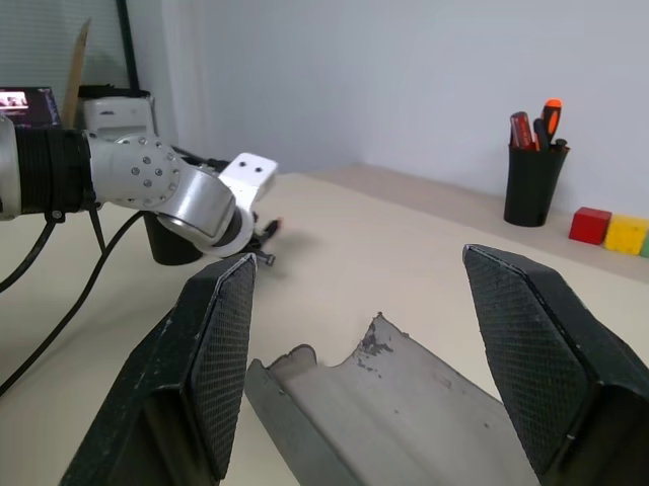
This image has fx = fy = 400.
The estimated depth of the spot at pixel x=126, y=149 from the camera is 11.1 inches.
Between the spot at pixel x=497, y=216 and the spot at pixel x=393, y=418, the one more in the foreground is the spot at pixel x=393, y=418.
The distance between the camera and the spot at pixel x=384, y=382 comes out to 11.1 inches.
